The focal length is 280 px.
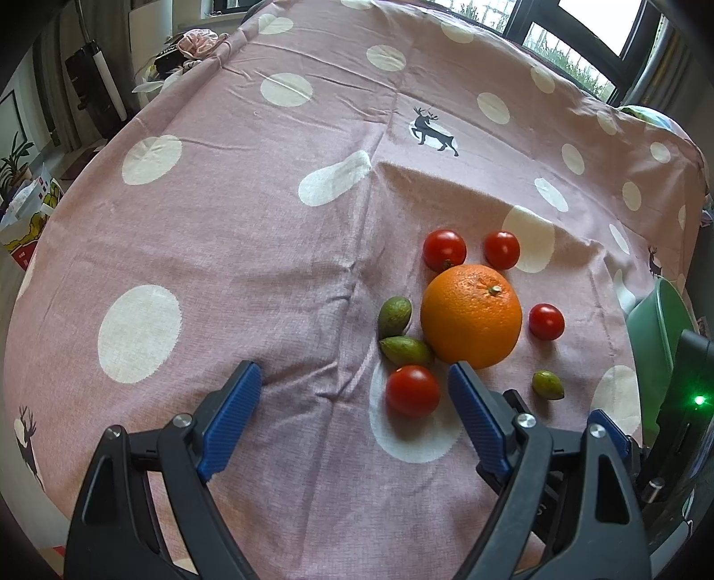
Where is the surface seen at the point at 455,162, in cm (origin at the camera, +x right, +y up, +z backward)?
(10.7, 14.1, -26.2)

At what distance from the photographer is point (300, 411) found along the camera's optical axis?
0.343ft

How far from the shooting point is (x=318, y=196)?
0.657 ft

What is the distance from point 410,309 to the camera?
0.158m

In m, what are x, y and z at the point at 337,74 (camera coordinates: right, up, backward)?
(-0.028, 0.299, -0.289)

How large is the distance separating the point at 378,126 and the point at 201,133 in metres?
0.200

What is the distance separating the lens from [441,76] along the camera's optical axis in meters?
0.328

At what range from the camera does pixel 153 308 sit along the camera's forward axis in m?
0.138

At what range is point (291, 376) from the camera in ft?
0.364

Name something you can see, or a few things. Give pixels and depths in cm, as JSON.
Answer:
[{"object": "cherry tomato", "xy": [413, 391], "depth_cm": 12.4}]

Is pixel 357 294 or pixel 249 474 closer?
pixel 249 474

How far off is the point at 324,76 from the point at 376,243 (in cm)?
28.7

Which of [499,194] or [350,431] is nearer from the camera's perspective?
[350,431]

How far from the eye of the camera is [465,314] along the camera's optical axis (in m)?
0.128

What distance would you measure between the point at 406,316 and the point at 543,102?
541mm

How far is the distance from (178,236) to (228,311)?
79mm

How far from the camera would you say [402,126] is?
28.7 cm

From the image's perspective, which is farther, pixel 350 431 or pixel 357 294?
pixel 357 294
